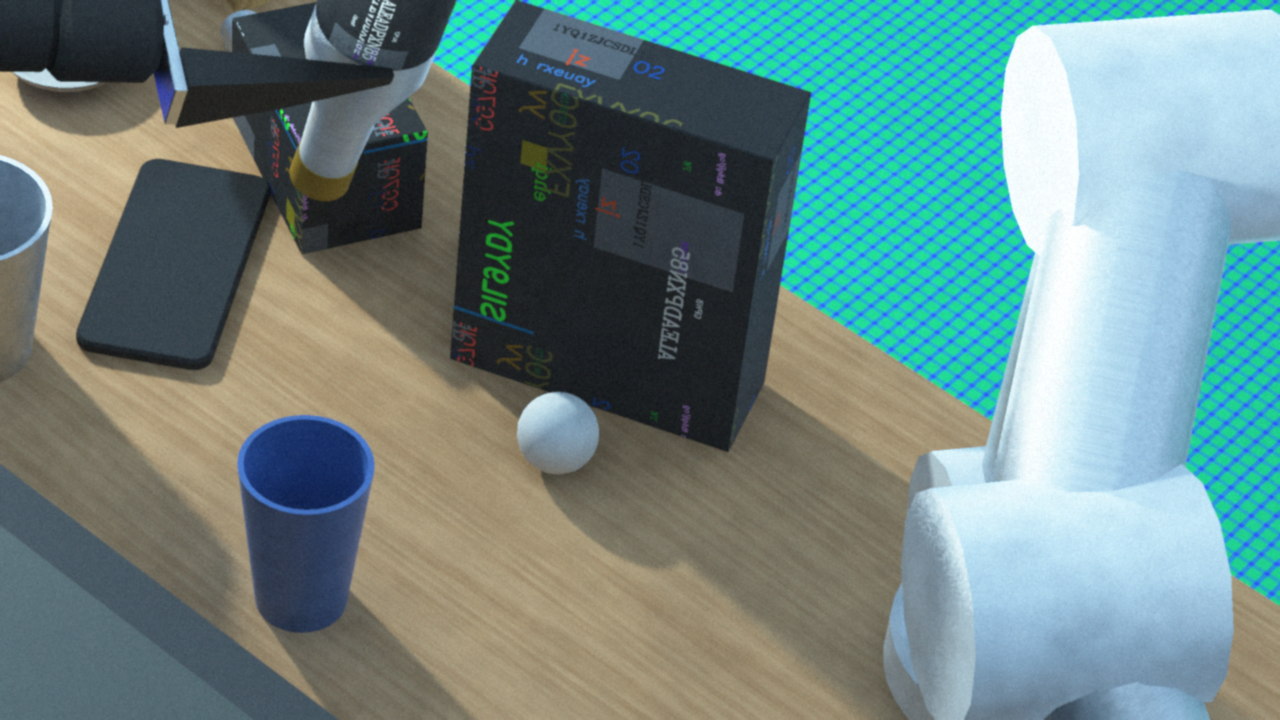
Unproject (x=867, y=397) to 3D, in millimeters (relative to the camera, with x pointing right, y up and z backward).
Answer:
(123, -20, -1961)

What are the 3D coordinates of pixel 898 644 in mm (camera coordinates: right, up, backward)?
(128, -141, -1793)

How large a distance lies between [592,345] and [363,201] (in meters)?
0.17

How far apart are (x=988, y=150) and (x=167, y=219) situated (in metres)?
1.19

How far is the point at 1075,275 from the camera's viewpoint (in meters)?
1.50

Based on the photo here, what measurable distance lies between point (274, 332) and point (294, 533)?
0.24 metres

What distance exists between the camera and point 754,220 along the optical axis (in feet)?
5.92

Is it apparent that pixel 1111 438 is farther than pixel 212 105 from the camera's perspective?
No

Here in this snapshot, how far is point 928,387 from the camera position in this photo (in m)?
1.97

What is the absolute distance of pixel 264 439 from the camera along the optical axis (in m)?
1.77

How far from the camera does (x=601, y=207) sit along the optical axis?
183.8 cm

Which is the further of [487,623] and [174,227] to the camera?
[174,227]

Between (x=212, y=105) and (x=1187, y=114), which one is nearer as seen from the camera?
(x=1187, y=114)

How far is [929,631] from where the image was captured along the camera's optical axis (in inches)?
58.38

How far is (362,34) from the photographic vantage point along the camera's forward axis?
1.65m

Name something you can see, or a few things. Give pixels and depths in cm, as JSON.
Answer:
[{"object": "box", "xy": [624, 222], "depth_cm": 183.9}, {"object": "ball", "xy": [558, 433], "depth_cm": 186.9}]

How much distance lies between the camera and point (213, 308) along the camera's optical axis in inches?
76.85

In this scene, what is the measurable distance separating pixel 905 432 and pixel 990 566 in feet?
1.70
